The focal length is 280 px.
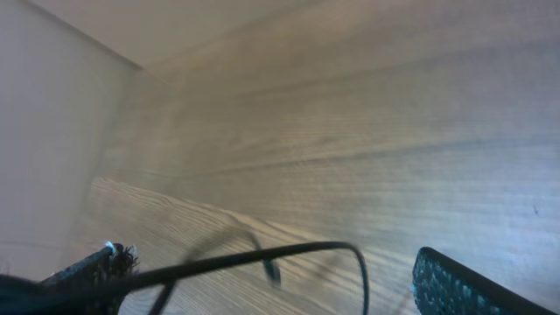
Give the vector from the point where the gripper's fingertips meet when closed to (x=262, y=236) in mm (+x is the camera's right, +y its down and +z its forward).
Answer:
(-19, 74, 287)

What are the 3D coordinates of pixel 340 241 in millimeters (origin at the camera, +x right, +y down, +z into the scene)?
(69, 94, 310)

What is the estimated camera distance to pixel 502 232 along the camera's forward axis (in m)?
0.23

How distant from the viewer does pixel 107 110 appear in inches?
36.85

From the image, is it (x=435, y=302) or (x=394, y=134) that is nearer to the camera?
(x=435, y=302)

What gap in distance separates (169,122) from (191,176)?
206 millimetres

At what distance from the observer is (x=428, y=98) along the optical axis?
0.30 m

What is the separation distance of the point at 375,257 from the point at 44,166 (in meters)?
0.95

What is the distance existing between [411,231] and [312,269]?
0.12 metres

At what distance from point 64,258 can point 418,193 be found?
981 millimetres

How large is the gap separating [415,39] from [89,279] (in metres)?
0.38

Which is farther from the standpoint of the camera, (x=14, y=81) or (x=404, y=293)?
(x=14, y=81)

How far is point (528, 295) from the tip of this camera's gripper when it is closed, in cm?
22.6

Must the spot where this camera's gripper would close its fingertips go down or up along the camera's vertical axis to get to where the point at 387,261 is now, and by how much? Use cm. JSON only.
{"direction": "down", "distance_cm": 6.7}

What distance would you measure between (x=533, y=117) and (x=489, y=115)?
30mm

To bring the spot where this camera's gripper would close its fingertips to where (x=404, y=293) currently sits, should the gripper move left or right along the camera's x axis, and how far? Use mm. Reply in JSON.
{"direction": "right", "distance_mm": 116}

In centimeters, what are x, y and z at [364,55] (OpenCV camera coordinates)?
(11.5, -13.3, 37.6)

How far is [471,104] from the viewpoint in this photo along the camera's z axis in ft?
0.90

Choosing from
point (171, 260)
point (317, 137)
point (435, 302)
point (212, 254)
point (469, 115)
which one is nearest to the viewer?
point (435, 302)

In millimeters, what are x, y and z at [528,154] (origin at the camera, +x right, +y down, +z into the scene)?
(208, -1, 233)

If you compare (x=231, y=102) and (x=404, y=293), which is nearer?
(x=404, y=293)

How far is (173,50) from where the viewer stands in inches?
30.74

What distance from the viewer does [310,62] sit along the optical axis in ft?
1.43

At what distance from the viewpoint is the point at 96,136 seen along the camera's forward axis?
918 mm

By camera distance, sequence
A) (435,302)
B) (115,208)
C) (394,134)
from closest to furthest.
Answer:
(435,302), (394,134), (115,208)

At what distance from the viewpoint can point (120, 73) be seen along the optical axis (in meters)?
0.96

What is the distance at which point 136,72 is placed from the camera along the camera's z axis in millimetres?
983
